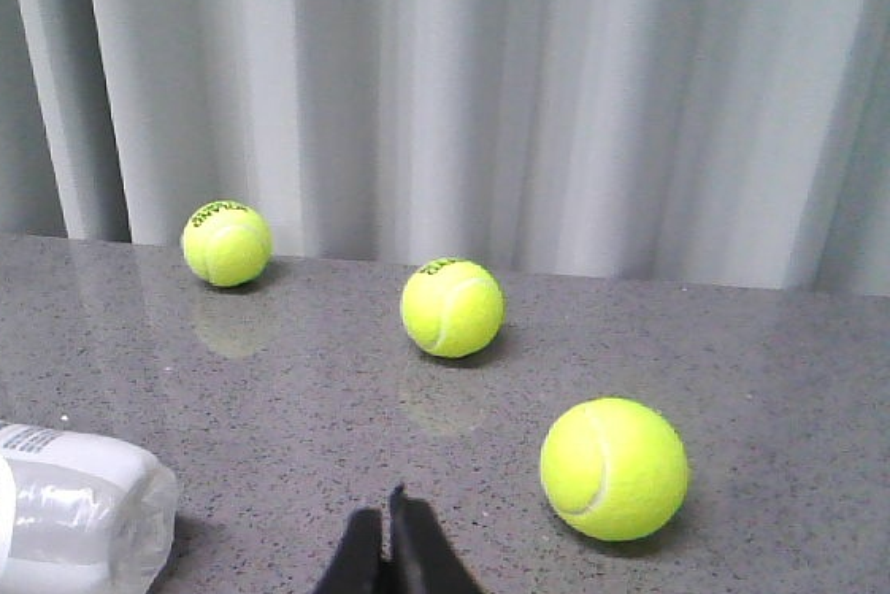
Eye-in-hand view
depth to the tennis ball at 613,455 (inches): 14
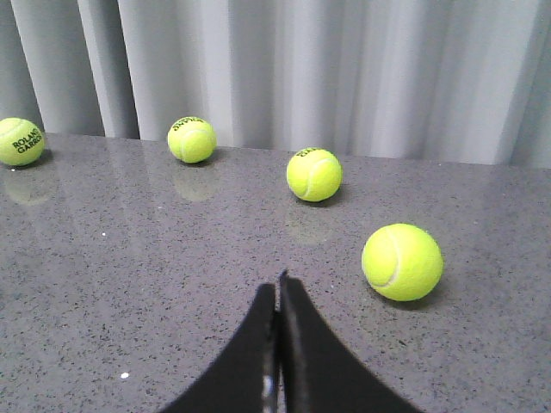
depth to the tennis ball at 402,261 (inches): 13
